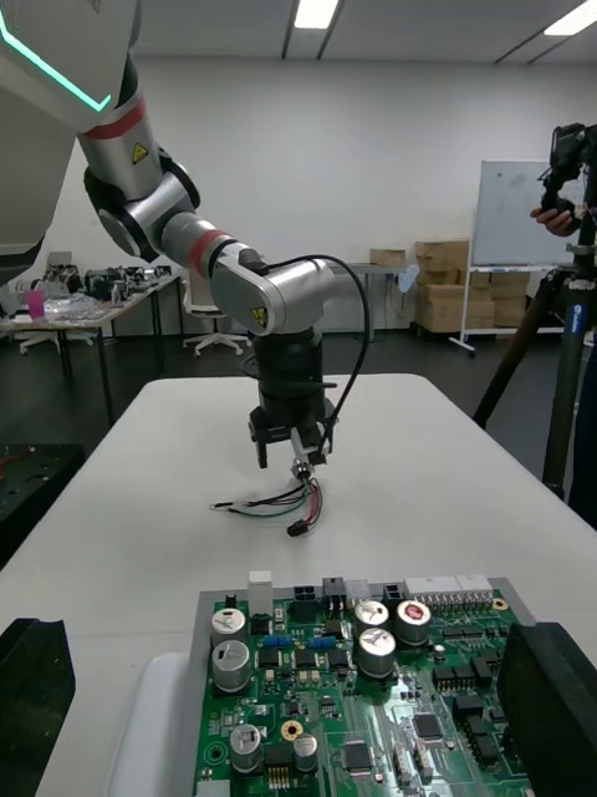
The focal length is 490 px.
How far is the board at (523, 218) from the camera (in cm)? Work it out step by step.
Physical span ≈ 91.7 cm
Edge pixels: (523, 264), (525, 162)
Span in the image = sqrt((525 - 523)^2 + (264 - 162)^2) = 102 px
Depth = focal length * physical span / span in the image = 490 * 91.7 / 102 = 440.5 cm
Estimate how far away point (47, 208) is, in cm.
33.7
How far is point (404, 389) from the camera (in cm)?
119.9
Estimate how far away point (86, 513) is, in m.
0.650
